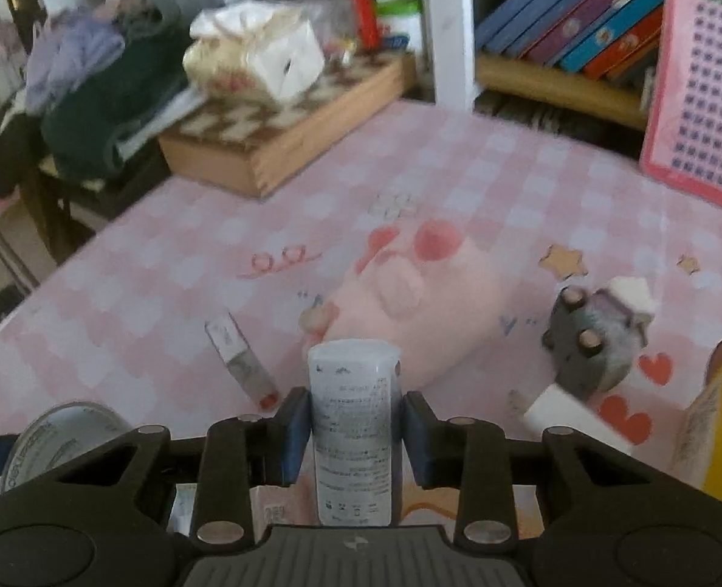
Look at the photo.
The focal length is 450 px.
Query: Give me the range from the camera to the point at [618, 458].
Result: 2.9 inches
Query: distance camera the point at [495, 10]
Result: 17.8 inches
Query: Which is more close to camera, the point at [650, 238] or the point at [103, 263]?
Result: The point at [650, 238]
